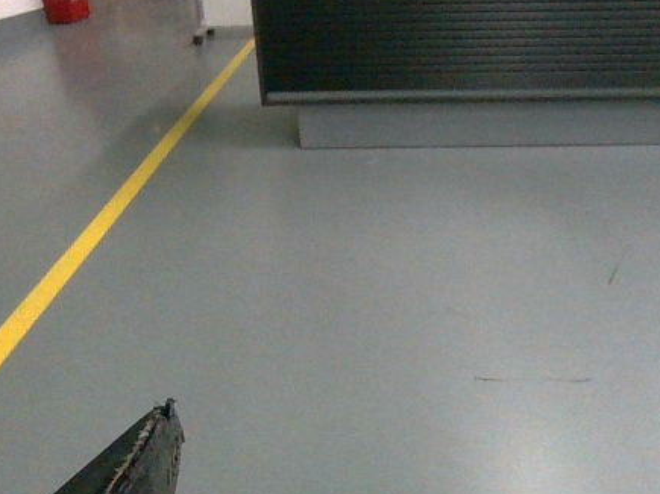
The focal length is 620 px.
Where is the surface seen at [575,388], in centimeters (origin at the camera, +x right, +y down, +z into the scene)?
(37.8, 21.8, 90.3)

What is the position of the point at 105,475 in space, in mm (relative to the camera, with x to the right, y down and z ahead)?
(-30, 30, 81)

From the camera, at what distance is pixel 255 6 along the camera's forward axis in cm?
160.0

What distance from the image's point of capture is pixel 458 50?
1.615 meters

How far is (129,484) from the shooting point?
8.1 centimetres

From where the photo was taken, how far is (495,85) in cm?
164.8

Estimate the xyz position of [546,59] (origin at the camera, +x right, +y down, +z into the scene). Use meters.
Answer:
(0.580, -0.501, 1.610)

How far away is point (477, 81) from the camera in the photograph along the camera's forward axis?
64.76 inches

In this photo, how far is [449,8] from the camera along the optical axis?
1.572 metres

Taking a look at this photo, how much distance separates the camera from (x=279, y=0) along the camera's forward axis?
1.598m

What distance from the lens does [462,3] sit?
5.132 feet

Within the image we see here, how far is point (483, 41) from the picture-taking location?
1601 mm
